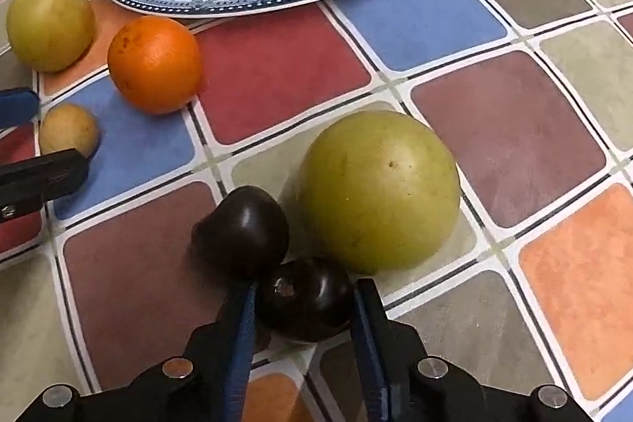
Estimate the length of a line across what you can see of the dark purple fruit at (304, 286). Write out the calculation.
Actual size ≈ 2.4 cm
Endpoints: (304, 257), (304, 341)
Size in pixels = 341 − 257 = 84 px
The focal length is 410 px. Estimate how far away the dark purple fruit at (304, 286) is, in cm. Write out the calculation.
Depth = focal length × actual size / size in pixels = 410 × 2.4 / 84 = 11.7 cm
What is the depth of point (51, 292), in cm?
13.6
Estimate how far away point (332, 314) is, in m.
0.11
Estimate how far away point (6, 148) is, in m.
0.17
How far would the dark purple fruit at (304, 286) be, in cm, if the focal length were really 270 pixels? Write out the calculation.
Depth = focal length × actual size / size in pixels = 270 × 2.4 / 84 = 7.7 cm
